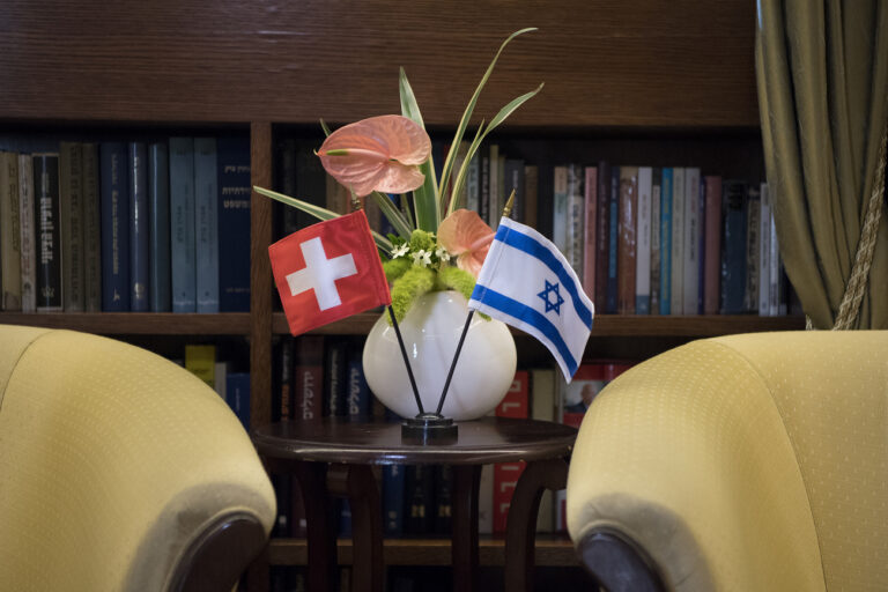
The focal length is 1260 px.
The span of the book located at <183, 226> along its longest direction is 0.25 m.
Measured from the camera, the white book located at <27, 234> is 1.81 m away.
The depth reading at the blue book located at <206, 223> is 1.83 m.
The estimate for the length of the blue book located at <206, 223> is 0.25 m.
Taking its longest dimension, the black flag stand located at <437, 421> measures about 0.31 m.
